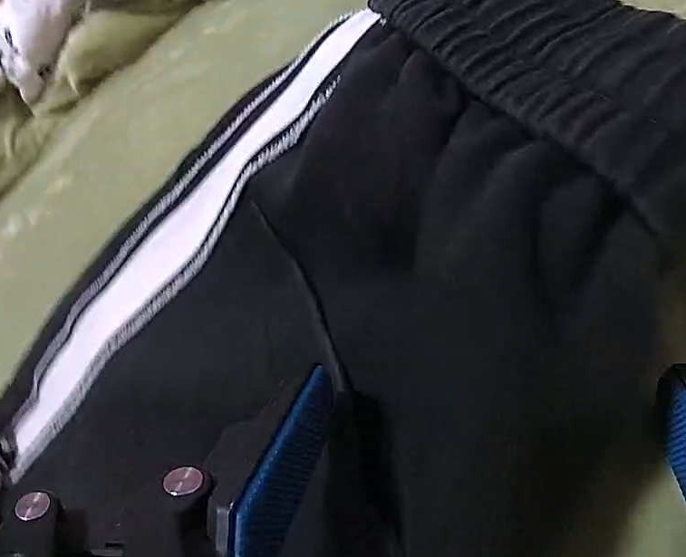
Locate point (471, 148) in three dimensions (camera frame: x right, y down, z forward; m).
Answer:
(0.029, -0.030, 0.123)

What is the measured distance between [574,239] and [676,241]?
0.067 ft

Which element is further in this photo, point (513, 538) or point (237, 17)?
point (237, 17)

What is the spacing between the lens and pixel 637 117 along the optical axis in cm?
9.6

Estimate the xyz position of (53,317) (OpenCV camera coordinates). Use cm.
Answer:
(-17.0, 2.5, 29.2)

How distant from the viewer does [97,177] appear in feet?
1.572

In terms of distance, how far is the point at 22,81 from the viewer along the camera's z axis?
0.725 metres

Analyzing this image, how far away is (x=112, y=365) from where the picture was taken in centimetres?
22.9

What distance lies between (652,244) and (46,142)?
889 millimetres

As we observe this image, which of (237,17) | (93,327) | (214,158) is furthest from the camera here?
(237,17)

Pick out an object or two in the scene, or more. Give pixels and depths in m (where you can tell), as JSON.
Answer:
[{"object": "pants", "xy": [483, 244]}, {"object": "elastic waistband", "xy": [574, 62], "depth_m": 0.113}]

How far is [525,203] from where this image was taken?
4.22 inches

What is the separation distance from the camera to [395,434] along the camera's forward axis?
122 mm

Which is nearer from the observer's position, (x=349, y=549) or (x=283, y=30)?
(x=349, y=549)

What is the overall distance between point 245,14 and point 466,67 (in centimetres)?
43.8

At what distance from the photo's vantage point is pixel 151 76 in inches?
22.33

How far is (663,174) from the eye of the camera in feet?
0.299

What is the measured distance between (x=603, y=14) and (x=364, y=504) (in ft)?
0.439
